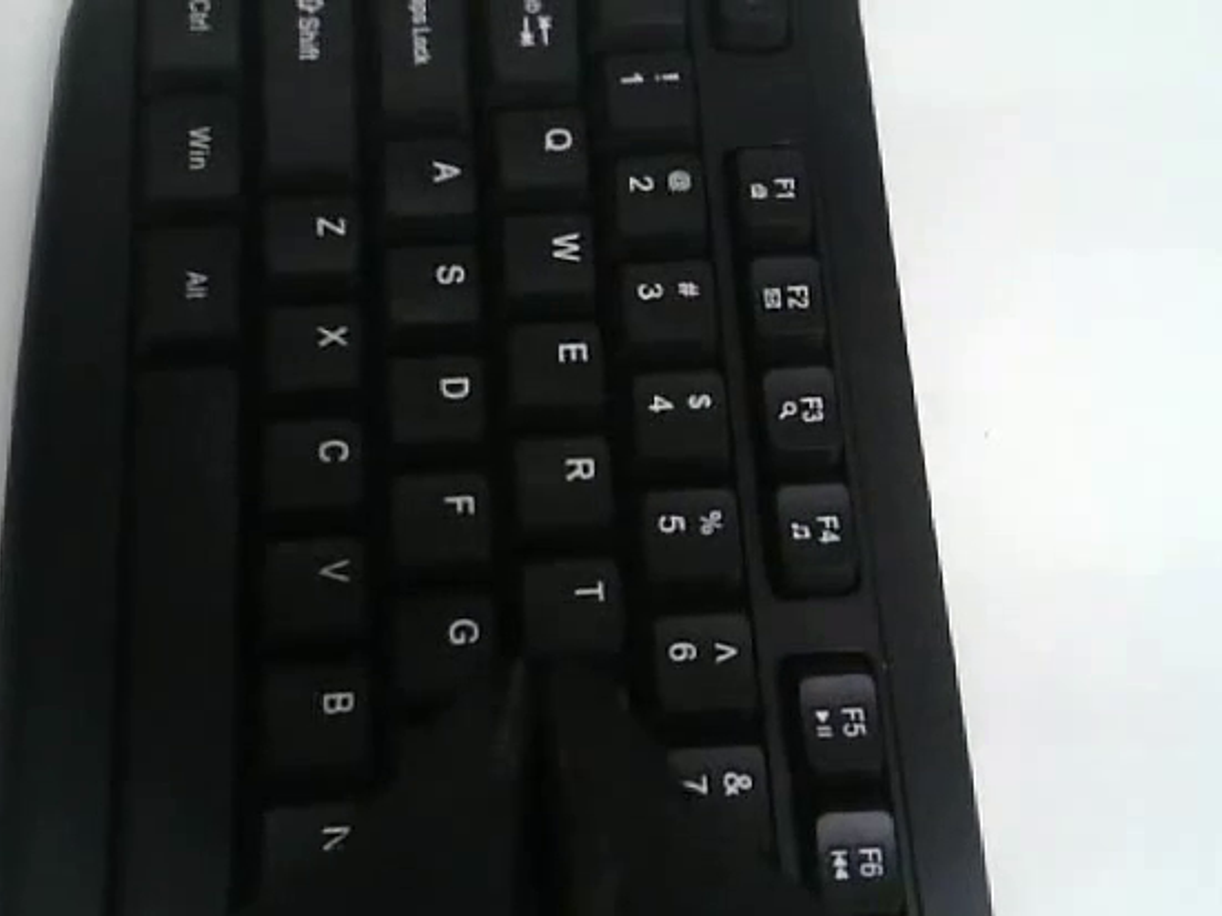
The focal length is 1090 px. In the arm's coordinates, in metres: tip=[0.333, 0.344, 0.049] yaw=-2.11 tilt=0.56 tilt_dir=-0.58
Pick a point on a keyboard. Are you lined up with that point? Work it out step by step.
Keyboard: at (466, 327)
Where the gripper would land: (519, 775)
Offset right in the image ≈ -0.010 m
Offset up in the image ≈ 0.069 m
Image right, in the arm's axes = (cos(yaw), sin(yaw)) = (cos(-2.11), sin(-2.11)) = (-0.513, -0.858)
Image up, in the arm's axes = (-sin(yaw), cos(yaw)) = (0.858, -0.513)
Move = offset right × image right + offset up × image up = -0.010 × (-0.513, -0.858) + 0.069 × (0.858, -0.513) = (0.064, -0.027) m
Target = tip + move = (0.333, 0.344) + (0.064, -0.027) = (0.397, 0.317) m
Length of the move = √(0.064² + (-0.027)²) = 0.069 m
Lined up (within 0.02 m)? 0.069 ≥ 0.02, so no
